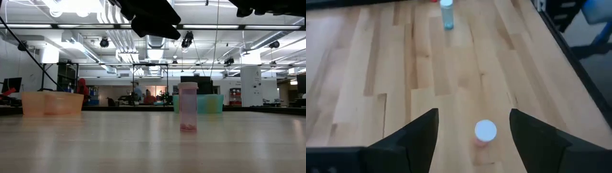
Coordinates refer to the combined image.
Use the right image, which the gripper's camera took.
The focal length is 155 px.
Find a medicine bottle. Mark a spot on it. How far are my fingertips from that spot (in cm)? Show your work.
Where the fingertips would meet: pixel (474, 115), depth ≈ 11.0 cm
Medicine bottle: pixel (486, 132), depth ≈ 18.7 cm
Forward = object depth - fingertip depth = 18.7 - 11.0 = 7.7 cm
Right of the fingertips ≈ 2.1 cm
Down from the fingertips ≈ 3.4 cm
Distance = √(forward² + right² + down²) = √(7.7² + 2.1² + 3.4²) = 8.7 cm
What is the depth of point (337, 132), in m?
0.25
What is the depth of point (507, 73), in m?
0.30
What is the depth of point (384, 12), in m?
0.39
